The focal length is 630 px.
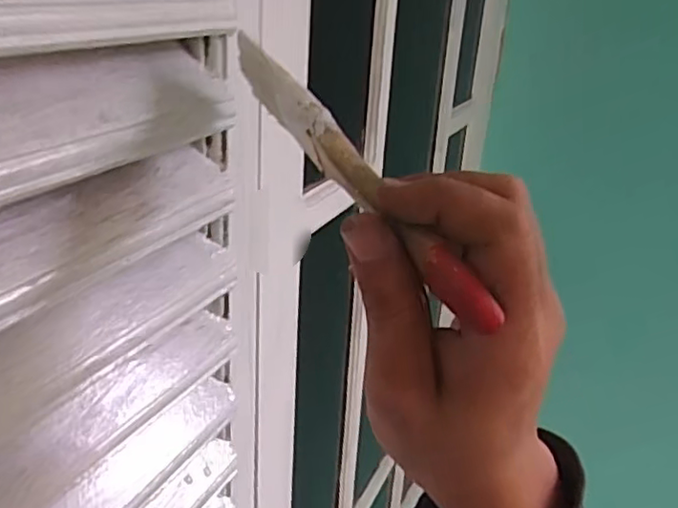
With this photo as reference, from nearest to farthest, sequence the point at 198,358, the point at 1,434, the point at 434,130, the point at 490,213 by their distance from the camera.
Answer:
the point at 490,213 < the point at 1,434 < the point at 198,358 < the point at 434,130

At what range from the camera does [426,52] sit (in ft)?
2.34

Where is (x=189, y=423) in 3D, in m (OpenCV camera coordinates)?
(-0.083, 0.094, 0.353)

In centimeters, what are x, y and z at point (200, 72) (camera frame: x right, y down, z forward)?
(-6.7, -8.8, 30.8)

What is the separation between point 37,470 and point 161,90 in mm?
166

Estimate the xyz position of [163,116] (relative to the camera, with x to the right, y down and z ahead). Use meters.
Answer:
(-0.075, -0.058, 0.270)

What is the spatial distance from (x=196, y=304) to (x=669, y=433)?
6.007 ft

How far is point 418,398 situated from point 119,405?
158 mm

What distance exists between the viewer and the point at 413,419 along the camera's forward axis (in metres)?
0.21

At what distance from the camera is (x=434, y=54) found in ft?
2.32

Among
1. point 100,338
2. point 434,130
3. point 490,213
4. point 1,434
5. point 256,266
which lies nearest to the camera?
point 490,213

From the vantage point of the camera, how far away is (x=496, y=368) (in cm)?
19.7

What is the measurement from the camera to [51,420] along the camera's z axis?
0.26m

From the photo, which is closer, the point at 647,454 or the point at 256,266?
the point at 256,266

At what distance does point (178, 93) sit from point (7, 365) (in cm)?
13.2

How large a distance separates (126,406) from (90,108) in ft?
0.46

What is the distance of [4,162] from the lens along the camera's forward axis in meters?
0.21

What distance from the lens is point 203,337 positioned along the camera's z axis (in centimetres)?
34.8

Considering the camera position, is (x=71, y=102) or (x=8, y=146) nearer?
(x=8, y=146)

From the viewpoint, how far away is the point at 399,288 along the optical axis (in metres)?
0.21

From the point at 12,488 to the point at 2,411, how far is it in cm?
4.0

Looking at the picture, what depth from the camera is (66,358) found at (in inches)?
9.98

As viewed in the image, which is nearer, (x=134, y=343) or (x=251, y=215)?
(x=134, y=343)
